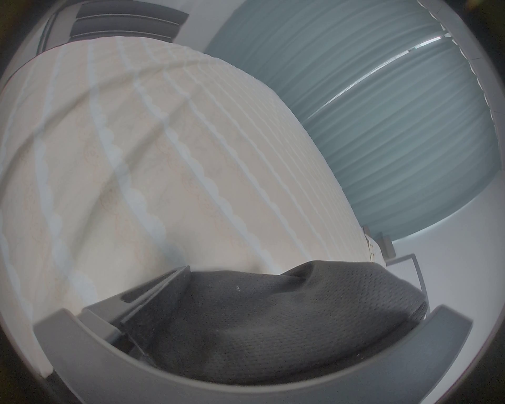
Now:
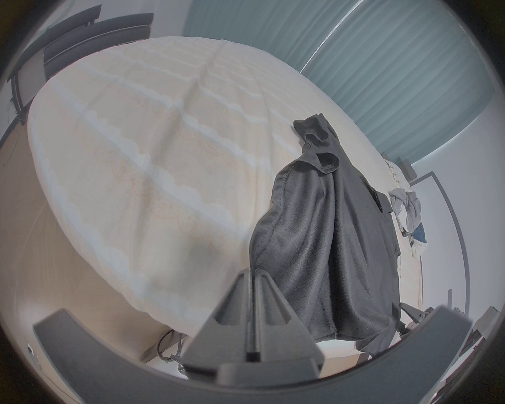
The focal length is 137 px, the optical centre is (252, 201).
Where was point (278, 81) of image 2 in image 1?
[238, 124]
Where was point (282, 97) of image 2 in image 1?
[205, 156]
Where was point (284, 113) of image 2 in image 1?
[161, 205]
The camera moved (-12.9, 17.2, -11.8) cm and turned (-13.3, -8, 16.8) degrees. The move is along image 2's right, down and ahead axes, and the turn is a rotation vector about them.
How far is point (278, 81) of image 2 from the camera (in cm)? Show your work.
In image 1: (238, 124)
Lens distortion: too large to triangulate
Estimated depth ≈ 34.0 cm
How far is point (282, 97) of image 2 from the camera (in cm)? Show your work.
In image 1: (205, 156)
Lens distortion: too large to triangulate
Estimated depth ≈ 27.7 cm
